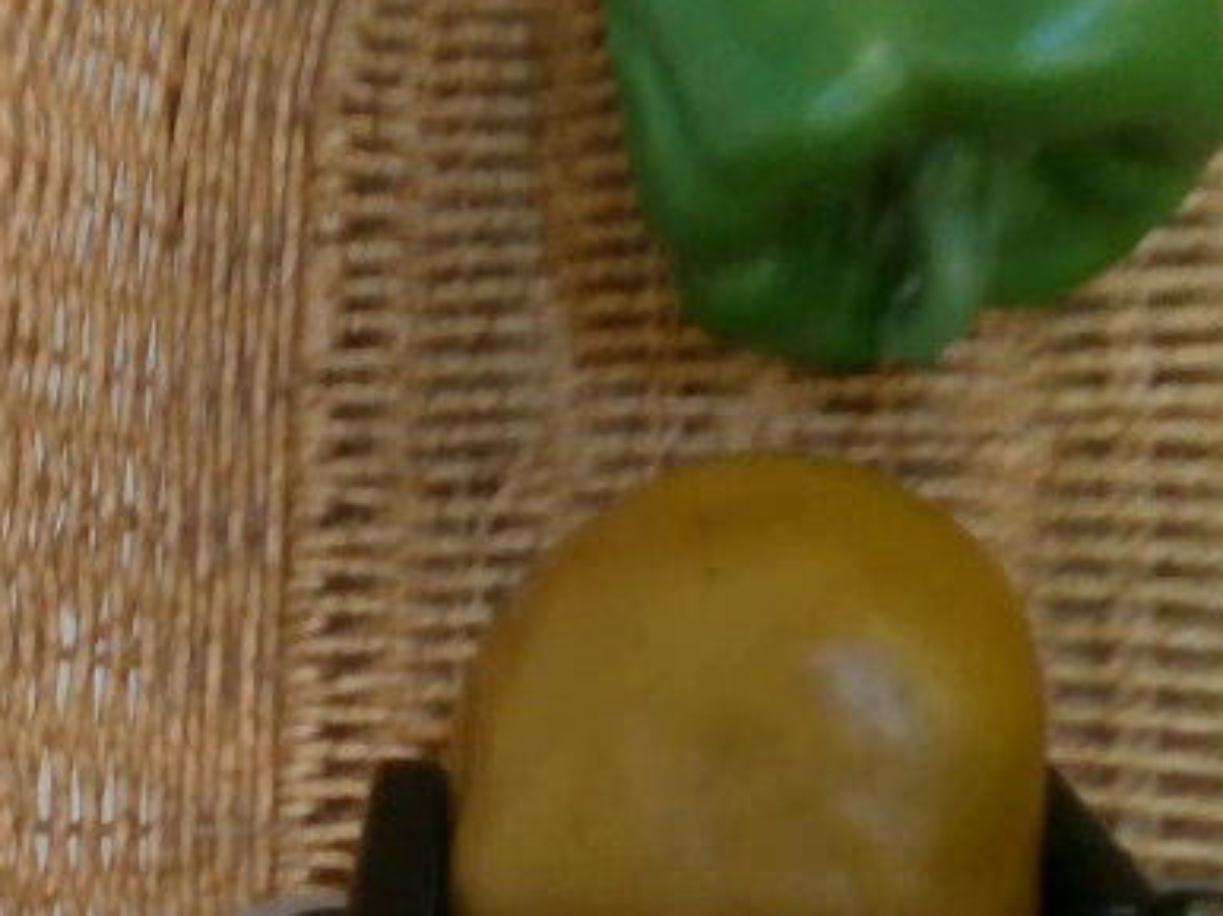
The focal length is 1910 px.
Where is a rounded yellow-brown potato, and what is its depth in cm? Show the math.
Pixel: (749, 778)
Edge pixels: (457, 803), (1043, 803)
Size in pixels = 1043 - 457 = 586 px
Physical size ~ 4.8 cm
Depth = focal length * physical size / size in pixels = 1910 * 4.8 / 586 = 15.6 cm
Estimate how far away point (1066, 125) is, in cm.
20.6
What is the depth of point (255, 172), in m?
0.277
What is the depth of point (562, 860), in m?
0.157
